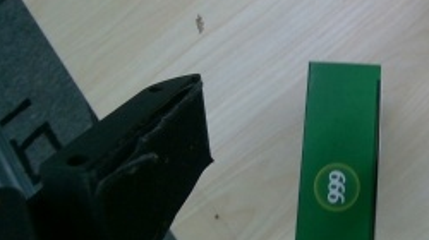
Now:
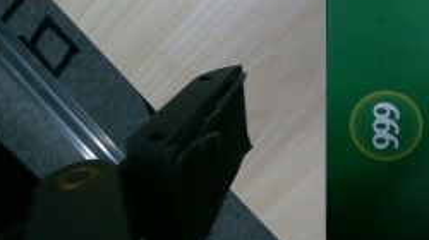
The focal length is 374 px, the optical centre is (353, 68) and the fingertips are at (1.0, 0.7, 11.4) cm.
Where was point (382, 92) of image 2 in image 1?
[335, 164]
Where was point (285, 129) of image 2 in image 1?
[267, 227]
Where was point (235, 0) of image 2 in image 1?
[239, 113]
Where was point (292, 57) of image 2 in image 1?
[279, 162]
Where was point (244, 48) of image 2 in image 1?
[241, 152]
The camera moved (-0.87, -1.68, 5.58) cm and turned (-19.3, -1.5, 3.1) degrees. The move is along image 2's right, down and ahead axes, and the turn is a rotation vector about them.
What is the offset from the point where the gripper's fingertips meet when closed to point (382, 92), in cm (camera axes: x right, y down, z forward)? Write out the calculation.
Match in image 1: (335, 164)
Lens distortion: small
Corrected for the turn = (335, 164) rotated by (19.3, 1.5, -3.1) degrees = (347, 36)
Disparity in y = 36 − 92 = -56 px
Pixels from centre = 36 − 68 = -32 px
Depth = (focal length × move down − pixels from centre × move ahead) / disparity = (374 × (-1.68) − (-32) × 5.58) / (-56) = (-628.32 − (-178.56)) / (-56) = -449.76 / (-56) = 8.0 cm
Right of the camera = (x − centre x) × depth / focal length = (382 − 353) × 8.0 / 374 = 0.6 cm
Down from the camera = (y − centre y) × depth / focal length = (92 − 68) × 8.0 / 374 = 0.5 cm
From the fingertips = (right, down, depth) − fingertips = (0.6, 0.5, 8.0) − (1.0, 0.7, 11.4) = (-0.4, -0.2, -3.4) cm
Between the fingers? maybe
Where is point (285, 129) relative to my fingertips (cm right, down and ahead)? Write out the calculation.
Match in image 1: (267, 227)
Lens distortion: small
Corrected for the turn = (267, 227) rotated by (19.3, 1.5, -3.1) degrees = (288, 96)
Disparity in y = 96 − 129 = -33 px
Pixels from centre = 96 − 68 = 28 px
Depth = (focal length × move down − pixels from centre × move ahead) / disparity = (374 × (-1.68) − 28 × 5.58) / (-33) = (-628.32 − 156.24) / (-33) = -784.56 / (-33) = 23.8 cm
Right of the camera = (x − centre x) × depth / focal length = (285 − 353) × 23.8 / 374 = -4.3 cm
Down from the camera = (y − centre y) × depth / focal length = (129 − 68) × 23.8 / 374 = 3.9 cm
From the fingertips = (right, down, depth) − fingertips = (-4.3, 3.9, 23.8) − (1.0, 0.7, 11.4) = (-5.3, 3.2, 12.4) cm
Between the fingers? no
